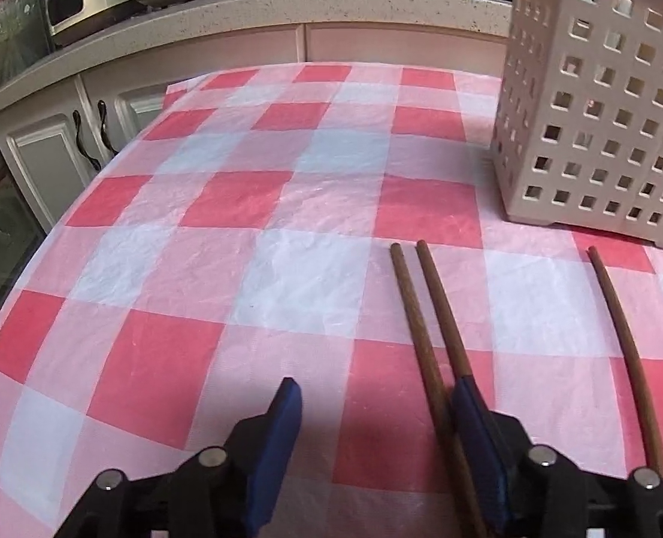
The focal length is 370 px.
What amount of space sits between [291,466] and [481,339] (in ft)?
0.293

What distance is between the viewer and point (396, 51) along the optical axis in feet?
1.214

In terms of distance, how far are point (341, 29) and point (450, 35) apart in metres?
0.122

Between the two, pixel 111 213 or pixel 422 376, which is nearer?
pixel 422 376

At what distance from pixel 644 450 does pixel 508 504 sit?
0.102m

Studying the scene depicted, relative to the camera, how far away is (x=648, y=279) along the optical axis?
0.498ft

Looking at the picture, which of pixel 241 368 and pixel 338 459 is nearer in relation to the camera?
pixel 338 459

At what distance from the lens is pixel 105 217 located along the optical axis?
22.3 centimetres

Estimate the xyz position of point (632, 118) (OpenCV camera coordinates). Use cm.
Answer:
(13.6, -7.5, 11.9)

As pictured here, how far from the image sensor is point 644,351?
0.124 meters

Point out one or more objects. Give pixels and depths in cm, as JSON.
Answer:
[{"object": "checked cloth", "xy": [212, 273], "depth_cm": 17.6}, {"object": "red-and-white checked desk", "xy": [236, 201], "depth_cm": 21.4}, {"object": "beige perforated plastic utensil basket", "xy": [614, 112], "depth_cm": 12.1}]

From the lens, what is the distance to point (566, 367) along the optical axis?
126mm

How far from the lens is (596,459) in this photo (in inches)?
3.84

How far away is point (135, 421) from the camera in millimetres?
127

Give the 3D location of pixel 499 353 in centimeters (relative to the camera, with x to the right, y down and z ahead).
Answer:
(6.7, 3.4, 13.5)

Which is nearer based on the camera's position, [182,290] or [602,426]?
[602,426]

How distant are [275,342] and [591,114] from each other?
0.175 m

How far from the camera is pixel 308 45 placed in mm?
388
